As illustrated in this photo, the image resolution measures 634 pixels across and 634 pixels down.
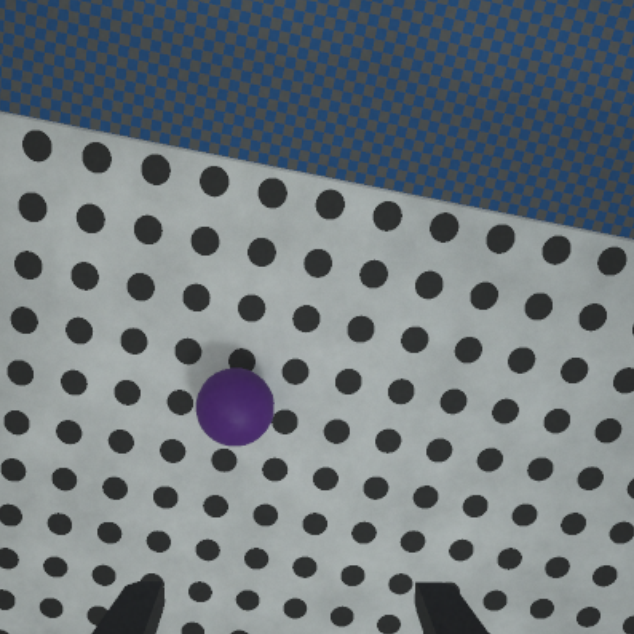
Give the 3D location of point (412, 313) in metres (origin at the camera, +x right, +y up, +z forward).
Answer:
(0.071, 0.002, 0.392)

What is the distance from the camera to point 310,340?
39.0cm

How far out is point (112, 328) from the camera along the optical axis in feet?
1.24

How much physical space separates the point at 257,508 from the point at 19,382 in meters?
0.21

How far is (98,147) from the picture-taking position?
14.12 inches

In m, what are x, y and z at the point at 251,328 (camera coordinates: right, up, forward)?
(-0.050, -0.009, 0.386)

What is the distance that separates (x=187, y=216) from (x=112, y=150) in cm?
6.7

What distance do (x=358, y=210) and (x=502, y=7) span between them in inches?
41.25

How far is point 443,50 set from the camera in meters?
1.18

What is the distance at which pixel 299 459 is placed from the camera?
40.5 centimetres

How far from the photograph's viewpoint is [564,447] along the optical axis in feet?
1.37

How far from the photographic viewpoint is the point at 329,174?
1207 millimetres

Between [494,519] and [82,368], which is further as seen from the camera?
[494,519]

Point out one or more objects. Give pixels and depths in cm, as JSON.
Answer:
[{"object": "ball", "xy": [235, 408], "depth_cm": 33.7}]

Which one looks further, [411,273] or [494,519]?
[494,519]

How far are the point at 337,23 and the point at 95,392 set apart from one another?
3.454ft

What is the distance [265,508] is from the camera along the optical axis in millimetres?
410

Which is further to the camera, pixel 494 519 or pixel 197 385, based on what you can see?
pixel 494 519
